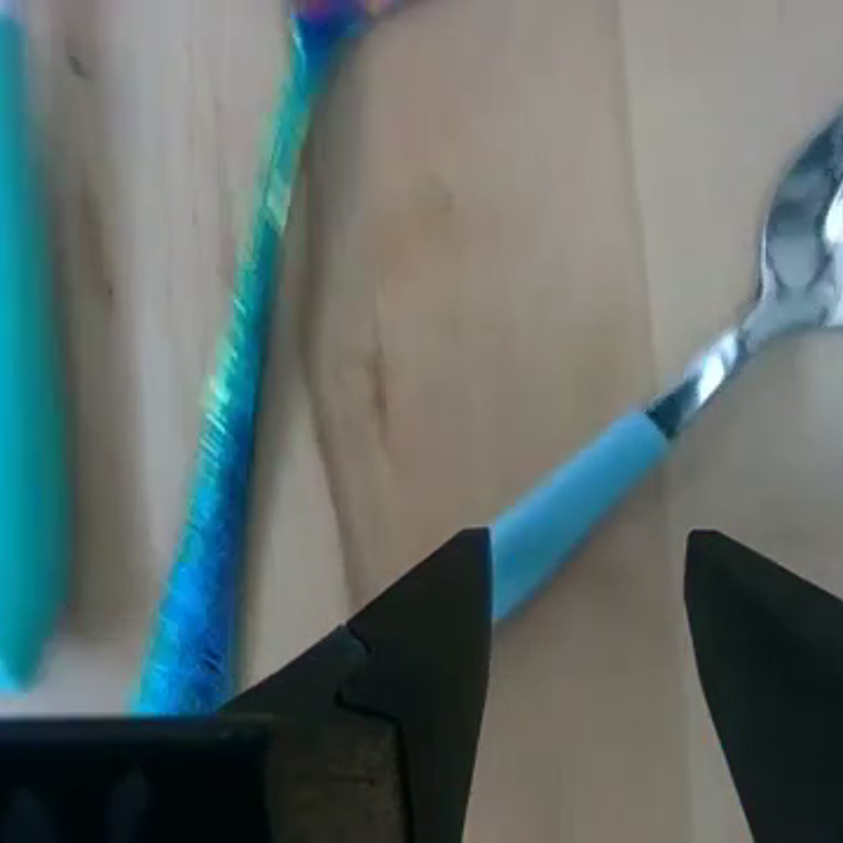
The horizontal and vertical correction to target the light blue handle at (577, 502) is 0.2 cm to the left and 0.6 cm up.
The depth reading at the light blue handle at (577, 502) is 11.4 cm.
